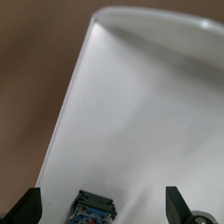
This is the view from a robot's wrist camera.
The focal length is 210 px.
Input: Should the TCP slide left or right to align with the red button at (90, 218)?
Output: left
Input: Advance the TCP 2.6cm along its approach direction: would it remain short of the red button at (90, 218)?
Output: nope
